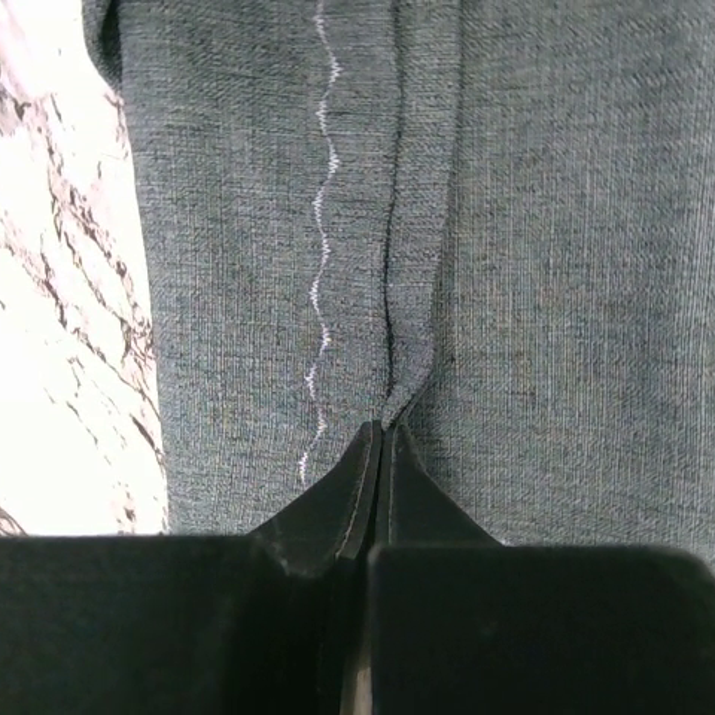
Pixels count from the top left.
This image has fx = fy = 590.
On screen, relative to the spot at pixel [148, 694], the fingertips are higher.
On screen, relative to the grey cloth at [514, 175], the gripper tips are lower.
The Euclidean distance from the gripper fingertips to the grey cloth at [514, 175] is 7cm.
